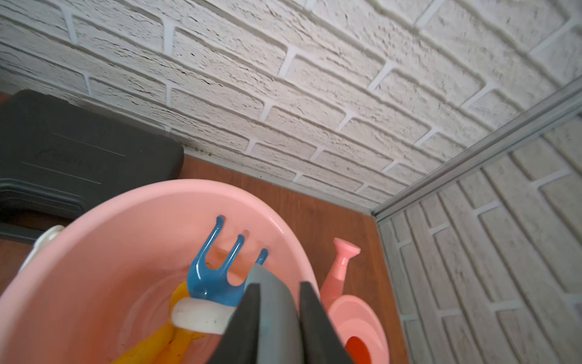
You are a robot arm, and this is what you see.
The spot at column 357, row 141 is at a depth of 17.7 in.
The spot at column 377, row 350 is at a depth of 10.1 in.
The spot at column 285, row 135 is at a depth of 17.7 in.
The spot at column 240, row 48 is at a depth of 12.9 in.
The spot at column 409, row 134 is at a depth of 16.7 in.
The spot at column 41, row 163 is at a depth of 10.2 in.
